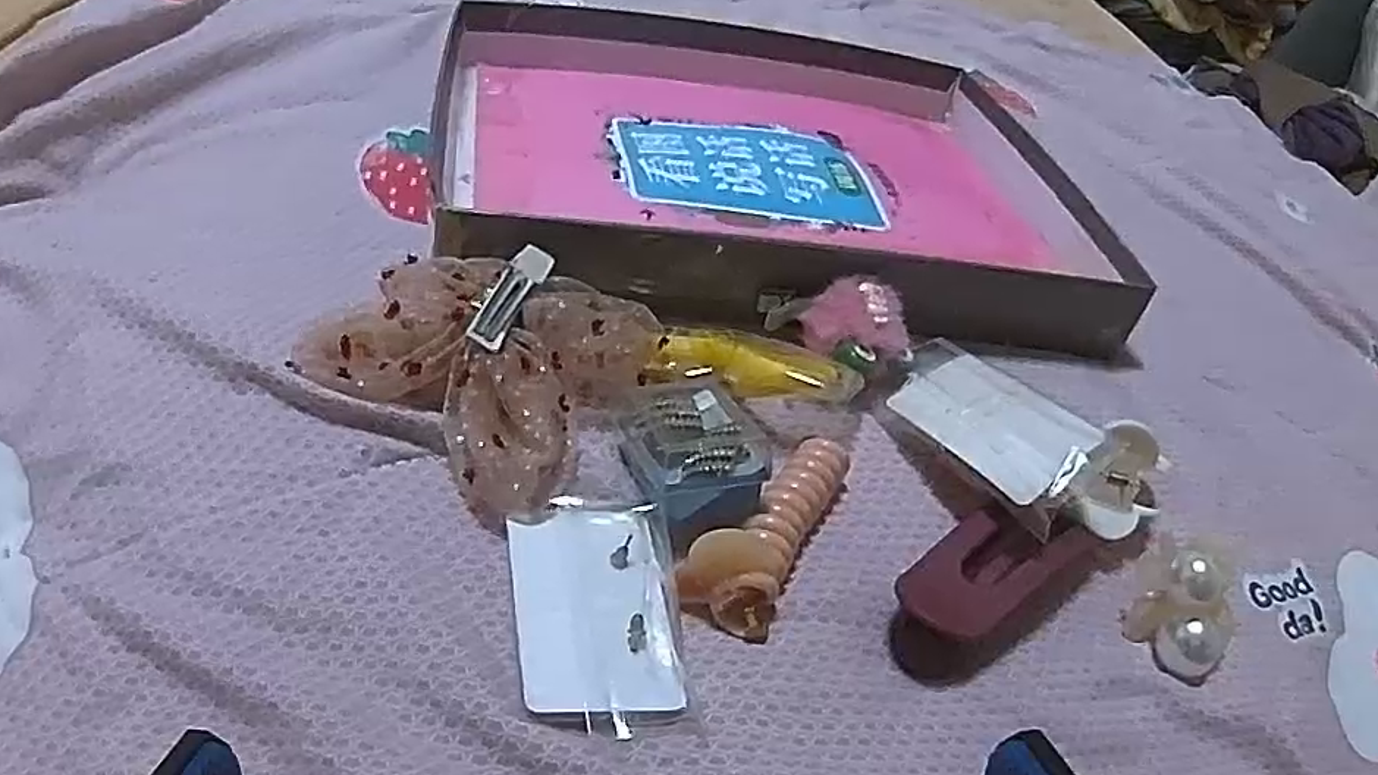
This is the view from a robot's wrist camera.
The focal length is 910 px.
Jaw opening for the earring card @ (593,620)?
Around 4.2 cm.
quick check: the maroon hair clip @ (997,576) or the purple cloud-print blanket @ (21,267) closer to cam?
The maroon hair clip.
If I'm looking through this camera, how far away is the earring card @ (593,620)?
Around 23.0 cm.
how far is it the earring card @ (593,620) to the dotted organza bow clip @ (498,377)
Around 7.3 cm.
